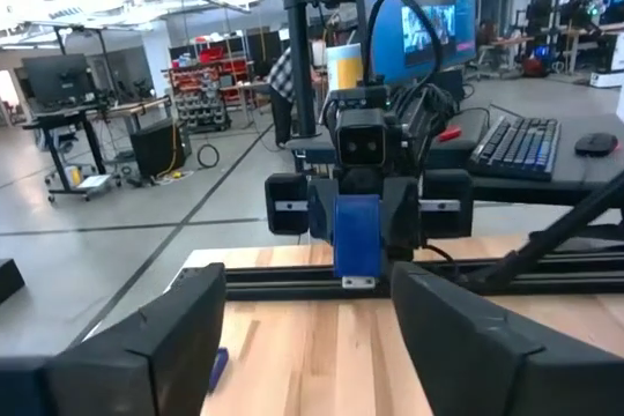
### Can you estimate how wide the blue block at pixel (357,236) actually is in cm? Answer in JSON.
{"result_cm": 3.1}

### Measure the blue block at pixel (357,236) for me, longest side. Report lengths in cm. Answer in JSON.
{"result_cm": 5.7}

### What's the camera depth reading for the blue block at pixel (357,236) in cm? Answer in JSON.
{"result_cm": 26.4}

